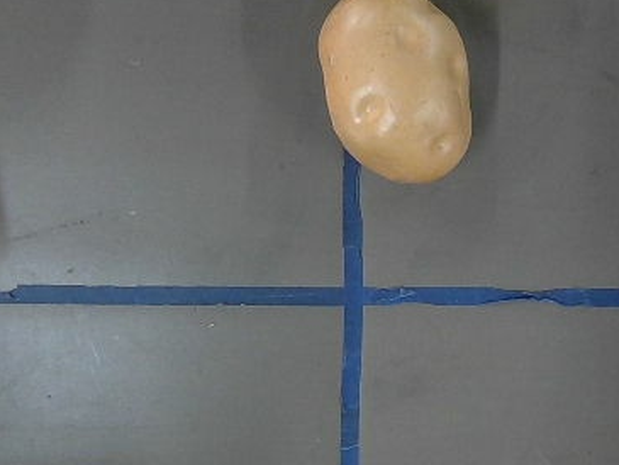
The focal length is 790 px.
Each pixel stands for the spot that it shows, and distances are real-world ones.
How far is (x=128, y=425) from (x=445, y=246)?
0.194 m

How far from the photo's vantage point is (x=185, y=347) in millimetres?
418

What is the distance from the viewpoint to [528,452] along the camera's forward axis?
1.382ft

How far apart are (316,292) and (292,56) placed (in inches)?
4.72

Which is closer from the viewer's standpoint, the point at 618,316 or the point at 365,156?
the point at 365,156

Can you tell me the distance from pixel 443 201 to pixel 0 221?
22.6 centimetres

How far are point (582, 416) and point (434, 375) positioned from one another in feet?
0.277

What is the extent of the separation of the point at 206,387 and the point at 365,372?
0.281 feet

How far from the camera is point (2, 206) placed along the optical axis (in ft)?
1.349

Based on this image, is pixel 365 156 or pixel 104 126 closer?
pixel 365 156

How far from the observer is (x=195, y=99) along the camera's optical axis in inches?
15.81

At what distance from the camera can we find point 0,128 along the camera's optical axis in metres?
0.406

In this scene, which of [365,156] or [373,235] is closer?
[365,156]

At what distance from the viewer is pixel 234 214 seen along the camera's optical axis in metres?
0.409

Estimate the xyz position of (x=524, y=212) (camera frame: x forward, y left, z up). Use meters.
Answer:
(0.404, -0.111, 0.010)

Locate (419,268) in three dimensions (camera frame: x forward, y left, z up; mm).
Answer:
(409, -58, -19)

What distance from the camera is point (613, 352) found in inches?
16.24

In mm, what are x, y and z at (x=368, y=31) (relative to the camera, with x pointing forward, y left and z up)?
(345, -26, 87)

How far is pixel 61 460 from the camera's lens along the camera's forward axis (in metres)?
0.429

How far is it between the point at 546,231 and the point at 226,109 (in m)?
0.176

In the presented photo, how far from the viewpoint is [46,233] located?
0.412 metres
